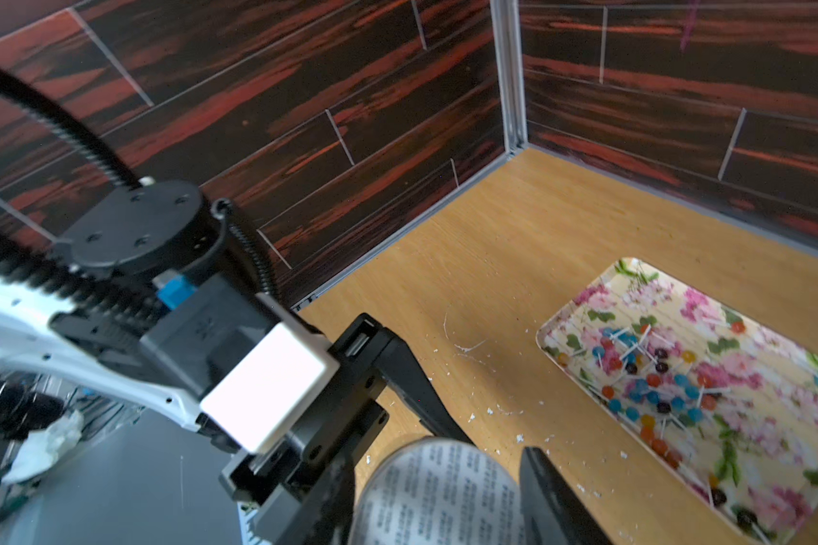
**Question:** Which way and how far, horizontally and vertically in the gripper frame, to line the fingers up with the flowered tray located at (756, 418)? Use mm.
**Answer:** 356 to the right and 193 down

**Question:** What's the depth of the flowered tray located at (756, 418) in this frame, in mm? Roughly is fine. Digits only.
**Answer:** 354

